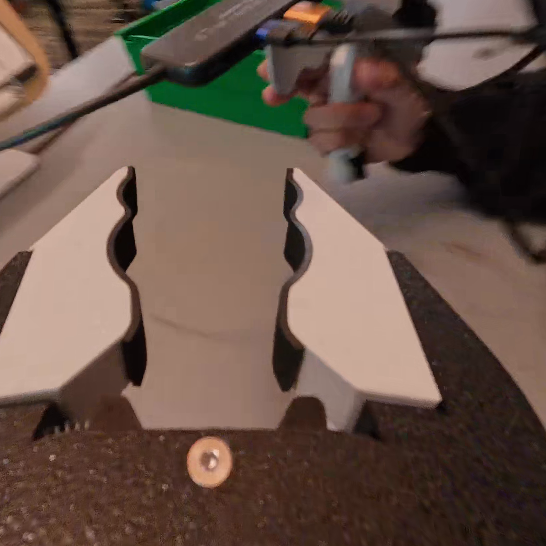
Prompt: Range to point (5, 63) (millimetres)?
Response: 322 mm

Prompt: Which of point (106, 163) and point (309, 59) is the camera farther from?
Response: point (106, 163)

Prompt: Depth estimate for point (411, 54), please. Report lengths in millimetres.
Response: 233 mm

